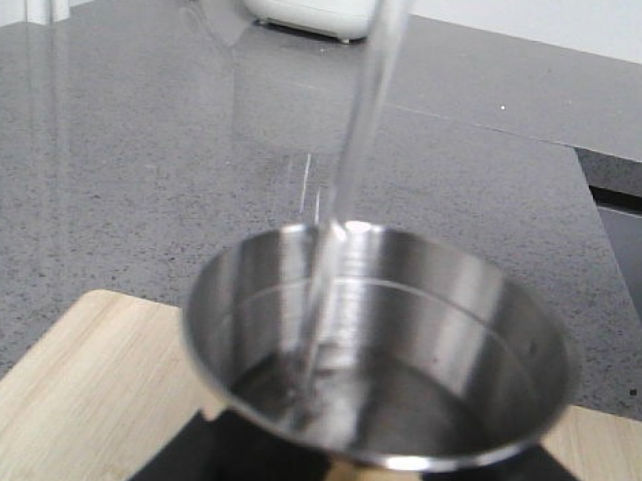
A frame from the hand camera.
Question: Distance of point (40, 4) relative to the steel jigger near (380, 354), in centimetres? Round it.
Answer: 75cm

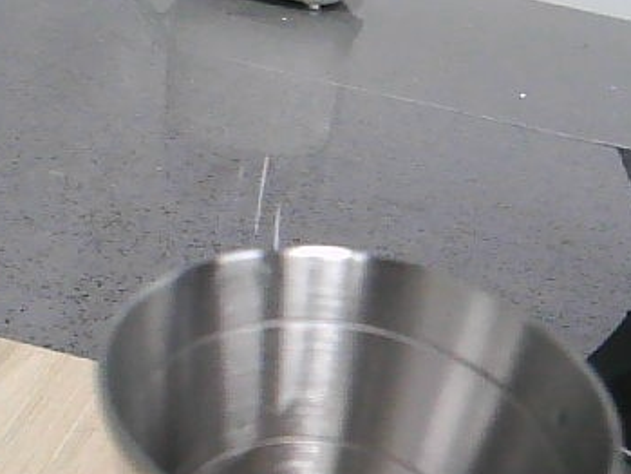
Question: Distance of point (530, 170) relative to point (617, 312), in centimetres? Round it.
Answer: 19cm

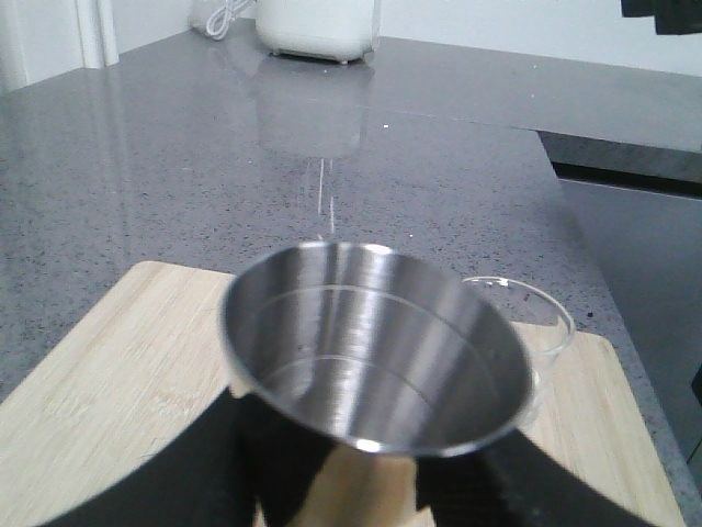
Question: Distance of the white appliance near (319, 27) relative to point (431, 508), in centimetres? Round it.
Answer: 87cm

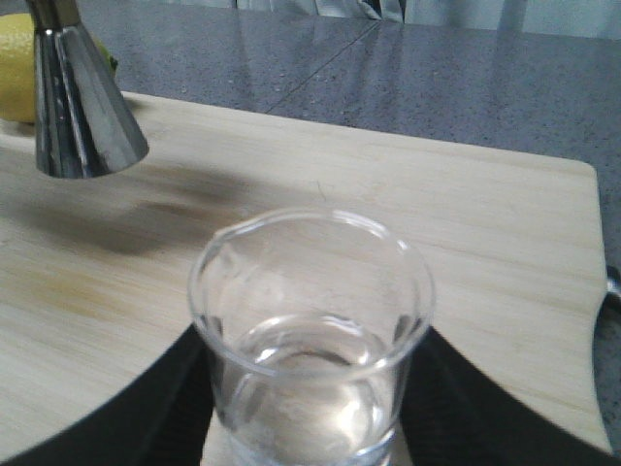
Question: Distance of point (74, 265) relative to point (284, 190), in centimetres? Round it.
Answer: 10cm

